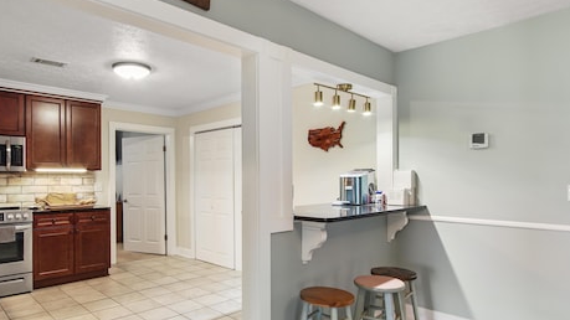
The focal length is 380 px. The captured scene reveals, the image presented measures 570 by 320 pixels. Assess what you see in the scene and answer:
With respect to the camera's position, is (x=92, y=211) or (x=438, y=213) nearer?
(x=438, y=213)

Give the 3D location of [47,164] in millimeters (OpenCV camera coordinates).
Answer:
(-2981, 52, 4410)

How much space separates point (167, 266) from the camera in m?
5.30

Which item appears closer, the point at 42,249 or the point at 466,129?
the point at 466,129

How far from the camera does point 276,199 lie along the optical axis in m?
2.33

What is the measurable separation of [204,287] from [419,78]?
10.4ft

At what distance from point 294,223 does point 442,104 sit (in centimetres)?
182

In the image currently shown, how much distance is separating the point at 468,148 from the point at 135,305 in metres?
3.39

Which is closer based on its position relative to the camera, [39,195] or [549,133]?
[549,133]

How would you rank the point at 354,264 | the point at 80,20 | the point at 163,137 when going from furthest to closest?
the point at 163,137, the point at 354,264, the point at 80,20

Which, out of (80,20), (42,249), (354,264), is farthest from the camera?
(42,249)

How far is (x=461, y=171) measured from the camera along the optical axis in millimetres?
3302

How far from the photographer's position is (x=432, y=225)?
343 cm

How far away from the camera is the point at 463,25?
10.2 ft

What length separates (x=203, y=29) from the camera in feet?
6.42

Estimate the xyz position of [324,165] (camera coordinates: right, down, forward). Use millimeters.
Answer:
(409, 66, 4135)

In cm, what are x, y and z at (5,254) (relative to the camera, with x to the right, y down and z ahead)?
(-311, 106, 381)

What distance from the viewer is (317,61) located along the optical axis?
270 centimetres

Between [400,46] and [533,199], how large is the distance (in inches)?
63.5

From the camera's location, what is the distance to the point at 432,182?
3.45 metres

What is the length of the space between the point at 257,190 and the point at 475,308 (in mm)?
2191

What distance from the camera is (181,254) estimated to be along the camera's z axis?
5.99 meters

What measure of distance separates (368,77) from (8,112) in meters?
4.01
